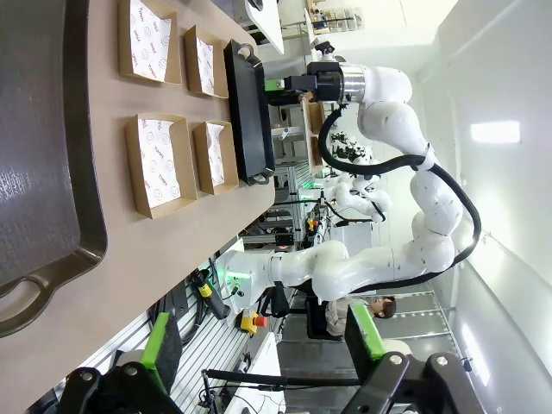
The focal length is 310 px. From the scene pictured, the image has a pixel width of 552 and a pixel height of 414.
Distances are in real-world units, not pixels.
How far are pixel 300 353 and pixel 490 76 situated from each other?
393.9 cm

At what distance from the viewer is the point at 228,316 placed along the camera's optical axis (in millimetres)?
986

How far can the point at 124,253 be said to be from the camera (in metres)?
0.37

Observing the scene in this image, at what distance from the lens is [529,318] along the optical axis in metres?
1.92

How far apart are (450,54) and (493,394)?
3.98 m

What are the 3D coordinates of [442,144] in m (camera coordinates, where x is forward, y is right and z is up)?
(3.869, 2.345, 0.932)

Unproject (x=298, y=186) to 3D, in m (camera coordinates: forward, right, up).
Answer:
(2.619, 0.205, 0.205)

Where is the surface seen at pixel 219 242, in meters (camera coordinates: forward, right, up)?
(0.652, -0.117, -0.067)

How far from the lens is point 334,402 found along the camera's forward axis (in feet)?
8.39

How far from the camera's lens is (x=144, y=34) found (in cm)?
40.9

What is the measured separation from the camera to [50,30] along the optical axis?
238mm

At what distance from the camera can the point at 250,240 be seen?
262.9cm

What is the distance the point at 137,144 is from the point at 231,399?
0.83 metres

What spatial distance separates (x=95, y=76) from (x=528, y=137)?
2.87 meters

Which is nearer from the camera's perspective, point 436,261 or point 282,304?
point 436,261

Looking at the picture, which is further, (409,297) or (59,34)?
(409,297)

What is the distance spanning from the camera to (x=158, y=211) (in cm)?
44.1

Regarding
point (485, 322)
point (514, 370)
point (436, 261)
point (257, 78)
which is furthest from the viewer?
point (485, 322)

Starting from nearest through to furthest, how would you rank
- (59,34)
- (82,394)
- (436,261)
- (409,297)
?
(82,394)
(59,34)
(436,261)
(409,297)

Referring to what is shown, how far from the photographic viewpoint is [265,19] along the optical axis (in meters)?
1.23

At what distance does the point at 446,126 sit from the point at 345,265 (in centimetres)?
372.5

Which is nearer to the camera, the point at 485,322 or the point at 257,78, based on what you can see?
the point at 257,78

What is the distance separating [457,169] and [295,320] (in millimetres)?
2868
